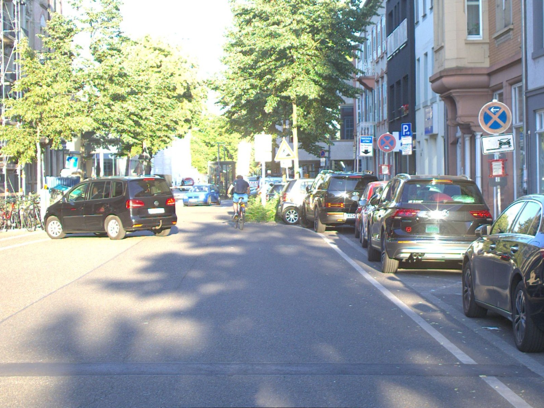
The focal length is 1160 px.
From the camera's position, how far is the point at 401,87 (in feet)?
186

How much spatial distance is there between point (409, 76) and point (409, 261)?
35.0 m

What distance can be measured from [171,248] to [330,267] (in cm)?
652

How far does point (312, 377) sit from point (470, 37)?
83.6ft

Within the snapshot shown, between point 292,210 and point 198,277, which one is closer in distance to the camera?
point 198,277

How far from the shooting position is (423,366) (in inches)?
387

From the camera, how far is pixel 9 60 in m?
59.8

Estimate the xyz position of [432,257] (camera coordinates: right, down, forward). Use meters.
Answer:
(2.58, 0.86, 18.74)

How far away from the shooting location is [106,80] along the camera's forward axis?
2075 inches

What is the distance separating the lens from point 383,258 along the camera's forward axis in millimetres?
21865

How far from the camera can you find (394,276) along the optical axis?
1882cm

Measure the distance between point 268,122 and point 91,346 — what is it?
141 ft

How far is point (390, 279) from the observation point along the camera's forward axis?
18262 millimetres

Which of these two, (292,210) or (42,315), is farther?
(292,210)

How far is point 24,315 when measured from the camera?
42.4 ft

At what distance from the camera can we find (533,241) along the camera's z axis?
10.9 meters

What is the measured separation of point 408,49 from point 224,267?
34.5 metres

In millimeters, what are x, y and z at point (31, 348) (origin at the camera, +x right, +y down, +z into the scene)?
(-2182, 1298, 10528)

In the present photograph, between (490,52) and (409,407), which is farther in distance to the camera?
(490,52)

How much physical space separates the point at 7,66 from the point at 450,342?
44.9m

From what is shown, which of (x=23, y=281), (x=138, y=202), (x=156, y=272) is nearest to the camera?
(x=23, y=281)

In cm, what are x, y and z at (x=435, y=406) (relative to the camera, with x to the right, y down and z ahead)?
(112, 137, 798)

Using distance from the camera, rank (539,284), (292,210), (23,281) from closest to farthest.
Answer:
(539,284) < (23,281) < (292,210)
